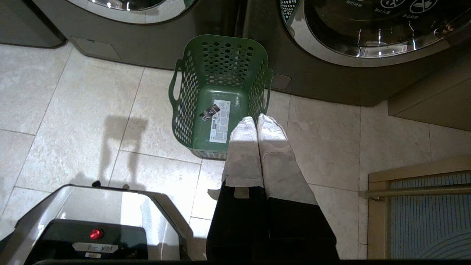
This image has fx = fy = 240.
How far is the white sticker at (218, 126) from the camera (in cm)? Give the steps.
True size ≈ 19.5 cm
Endpoints: (217, 142), (222, 100)
Apparent size = √((222 − 217)² + (142 − 100)²) = 42 px
Depth = focal length × true size ÷ apparent size = 240 × 19.5 ÷ 42 = 111.4 cm
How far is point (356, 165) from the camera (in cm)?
104.0
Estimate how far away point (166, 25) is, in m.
0.801
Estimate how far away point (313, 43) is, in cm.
73.1
